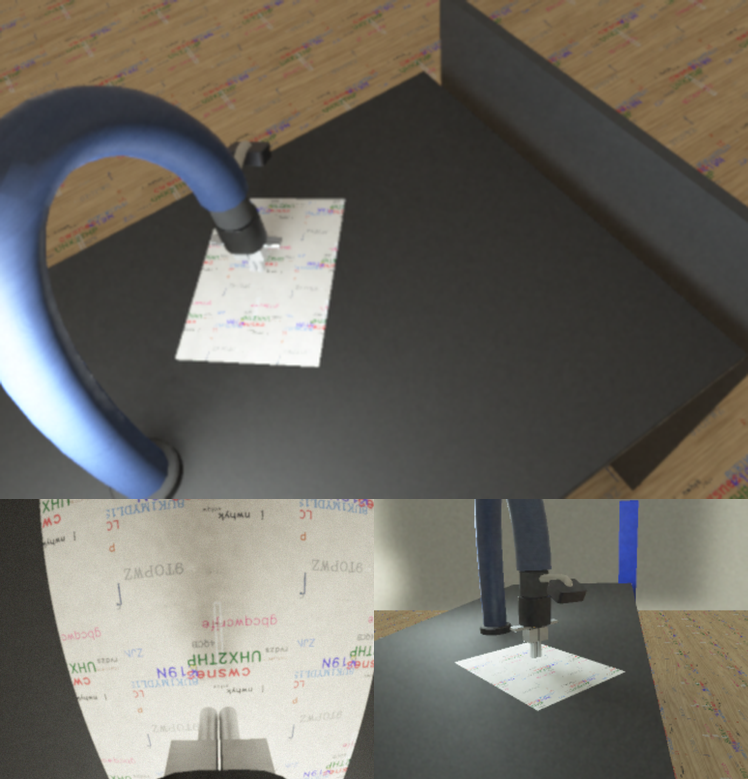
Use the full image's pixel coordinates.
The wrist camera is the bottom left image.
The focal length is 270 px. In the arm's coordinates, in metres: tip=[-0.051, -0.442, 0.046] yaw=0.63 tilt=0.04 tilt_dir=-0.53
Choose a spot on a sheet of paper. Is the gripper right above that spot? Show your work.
Sheet of paper: pixel (220, 602)
Spot straight below the gripper: (217, 700)
Gap right in the picture ≈ 0.004 m
Gap up in the picture ≈ 0.064 m
Picture right, in the arm's axes = (cos(yaw), sin(yaw)) = (cos(0.63), sin(0.63)) = (0.808, 0.589)
Picture up, in the arm's axes = (-sin(yaw), cos(yaw)) = (-0.589, 0.808)
Move = gap right × picture right + gap up × picture up = 0.004 × (0.808, 0.589) + 0.064 × (-0.589, 0.808) = (-0.034, 0.054) m
Target = tip + move = (-0.051, -0.442) + (-0.034, 0.054) = (-0.085, -0.388) m
Distance to move = √((-0.034)² + 0.054²) = 0.064 m
Lined up (within 0.02 m)? 0.064 ≥ 0.02, so no
